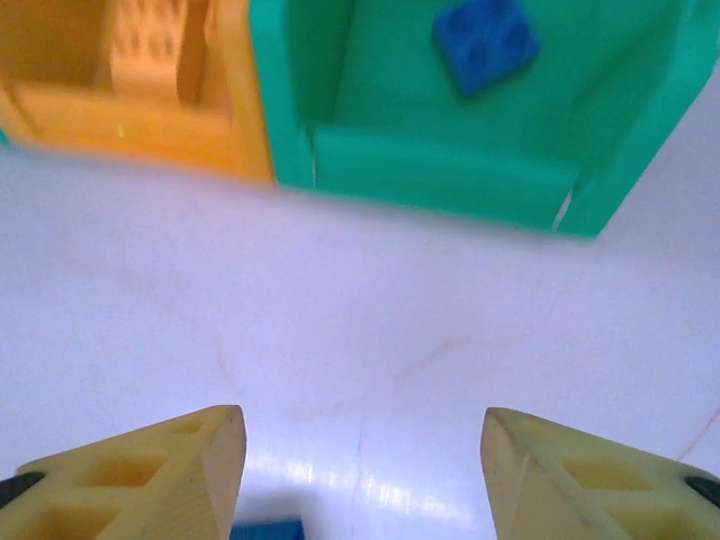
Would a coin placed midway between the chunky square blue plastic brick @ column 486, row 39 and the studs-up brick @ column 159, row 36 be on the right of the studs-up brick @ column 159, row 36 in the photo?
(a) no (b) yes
b
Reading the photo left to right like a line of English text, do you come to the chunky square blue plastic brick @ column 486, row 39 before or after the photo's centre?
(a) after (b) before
a
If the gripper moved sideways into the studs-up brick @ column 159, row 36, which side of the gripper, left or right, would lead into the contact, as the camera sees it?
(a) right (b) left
b
